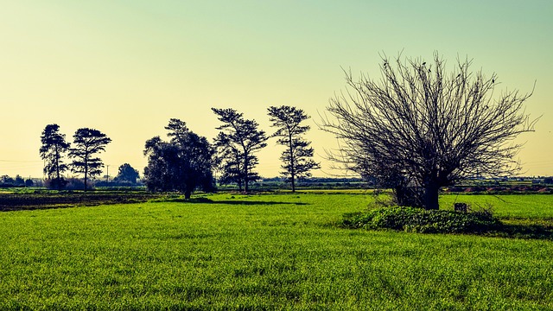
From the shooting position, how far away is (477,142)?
2652 cm

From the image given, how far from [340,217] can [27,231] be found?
19.4m

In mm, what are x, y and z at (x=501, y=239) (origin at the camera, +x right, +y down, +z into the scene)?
(10325, 3864, 20344)

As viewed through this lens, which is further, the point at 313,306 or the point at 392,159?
the point at 392,159

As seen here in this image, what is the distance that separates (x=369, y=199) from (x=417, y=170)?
30738 mm

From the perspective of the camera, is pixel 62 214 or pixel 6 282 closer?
pixel 6 282

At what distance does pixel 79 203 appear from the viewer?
58.5 m

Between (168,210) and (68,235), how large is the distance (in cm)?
1935

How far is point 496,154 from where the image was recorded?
26578 mm

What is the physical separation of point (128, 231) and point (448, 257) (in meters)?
16.3

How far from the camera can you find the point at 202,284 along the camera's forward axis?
37.8 feet

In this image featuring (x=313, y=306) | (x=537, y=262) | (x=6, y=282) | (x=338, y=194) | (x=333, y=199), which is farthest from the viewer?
(x=338, y=194)

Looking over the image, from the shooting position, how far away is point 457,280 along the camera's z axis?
39.3ft

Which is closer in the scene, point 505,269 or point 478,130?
point 505,269

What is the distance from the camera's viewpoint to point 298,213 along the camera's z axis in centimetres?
3531

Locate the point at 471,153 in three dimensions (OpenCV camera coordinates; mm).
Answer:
(11690, -130, 26609)

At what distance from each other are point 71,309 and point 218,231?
518 inches

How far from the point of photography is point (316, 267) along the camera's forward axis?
1370 cm

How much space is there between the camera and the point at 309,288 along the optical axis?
1120 centimetres

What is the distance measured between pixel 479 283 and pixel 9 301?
1159cm

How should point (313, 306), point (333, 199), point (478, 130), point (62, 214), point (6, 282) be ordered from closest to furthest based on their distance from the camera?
1. point (313, 306)
2. point (6, 282)
3. point (478, 130)
4. point (62, 214)
5. point (333, 199)

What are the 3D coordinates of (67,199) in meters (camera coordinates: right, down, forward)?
(-33.17, 6.94, 70.50)

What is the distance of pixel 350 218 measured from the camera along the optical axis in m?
27.8
